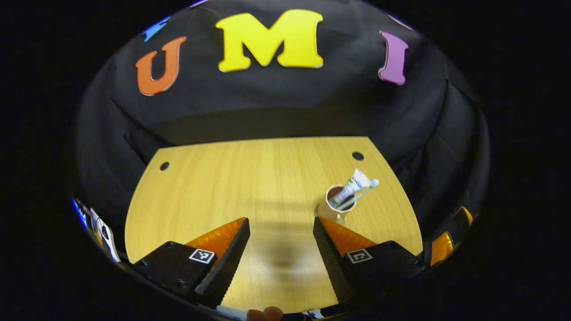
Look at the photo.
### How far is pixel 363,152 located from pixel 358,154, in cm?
2.2 cm

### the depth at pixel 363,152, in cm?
35.6 cm

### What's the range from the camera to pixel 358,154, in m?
0.350 m

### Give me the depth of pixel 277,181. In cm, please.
30.3 cm

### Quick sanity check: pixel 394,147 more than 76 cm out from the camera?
No

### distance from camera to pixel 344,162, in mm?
338 mm

